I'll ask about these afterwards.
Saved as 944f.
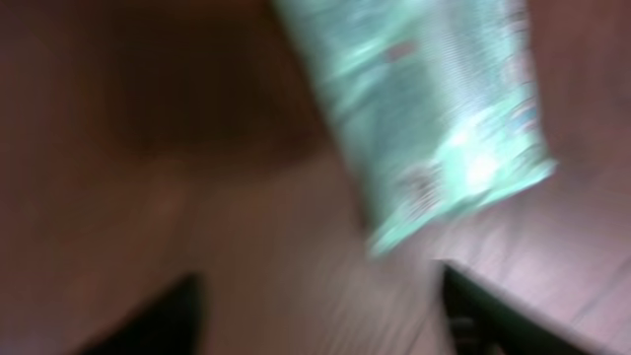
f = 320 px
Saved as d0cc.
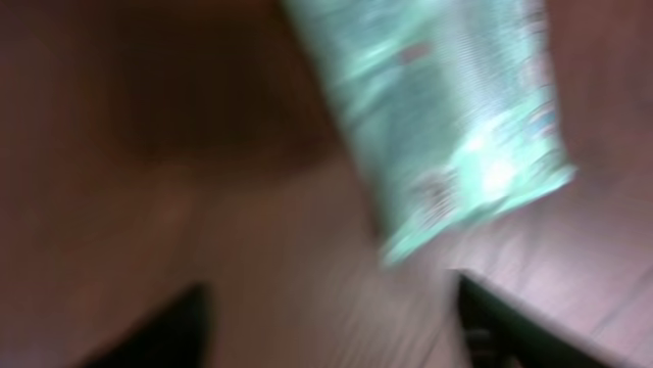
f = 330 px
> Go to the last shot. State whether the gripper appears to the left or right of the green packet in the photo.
left
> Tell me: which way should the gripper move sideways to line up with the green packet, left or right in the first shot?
right
